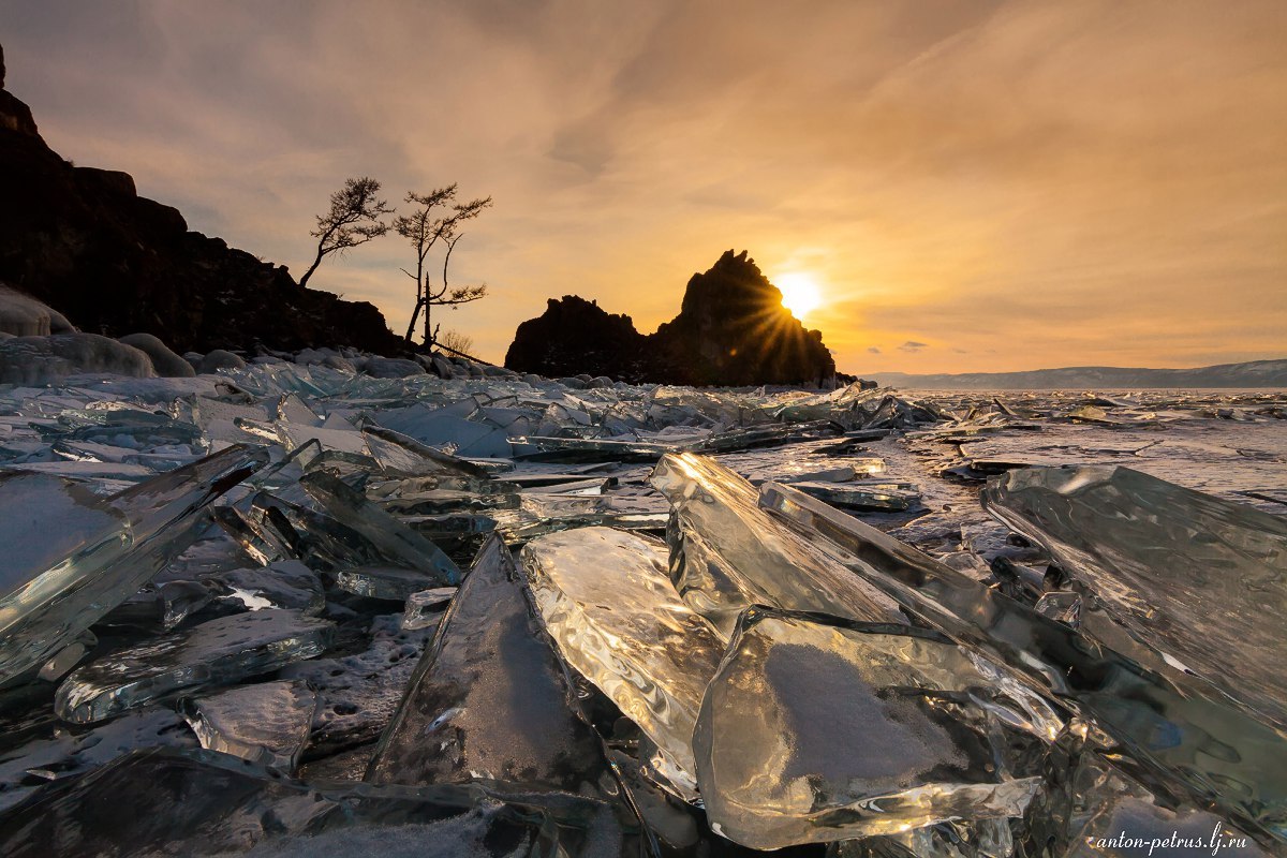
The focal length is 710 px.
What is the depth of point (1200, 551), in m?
1.635
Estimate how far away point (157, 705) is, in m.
1.454
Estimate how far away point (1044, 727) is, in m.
1.018
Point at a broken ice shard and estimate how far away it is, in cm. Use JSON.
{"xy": [857, 733], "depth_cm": 97.5}
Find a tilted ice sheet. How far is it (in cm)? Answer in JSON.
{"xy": [191, 662], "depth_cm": 152.7}
